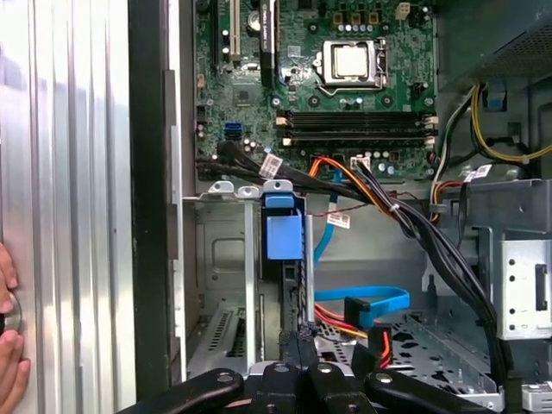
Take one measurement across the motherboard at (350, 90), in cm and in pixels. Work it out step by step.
Real span ~ 24.3 cm
Edge pixels: (197, 90), (435, 90)
Apparent span = 435 - 197 = 238 px
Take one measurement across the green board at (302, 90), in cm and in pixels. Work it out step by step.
Real span ~ 24.1 cm
Edge pixels: (197, 90), (434, 90)
Apparent span = 434 - 197 = 237 px
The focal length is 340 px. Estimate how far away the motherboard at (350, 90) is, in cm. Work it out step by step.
Distance = focal length * real span / apparent span = 340 * 24.3 / 238 = 34.7 cm
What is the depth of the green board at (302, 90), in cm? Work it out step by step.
Distance = focal length * real span / apparent span = 340 * 24.1 / 237 = 34.6 cm
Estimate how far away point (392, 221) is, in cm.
36.8
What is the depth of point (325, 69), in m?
0.341
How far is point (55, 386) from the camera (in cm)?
35.9
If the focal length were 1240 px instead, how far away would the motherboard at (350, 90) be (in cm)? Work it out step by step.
Distance = focal length * real span / apparent span = 1240 * 24.3 / 238 = 126.6 cm
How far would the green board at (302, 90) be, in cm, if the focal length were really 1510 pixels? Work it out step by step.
Distance = focal length * real span / apparent span = 1510 * 24.1 / 237 = 153.5 cm
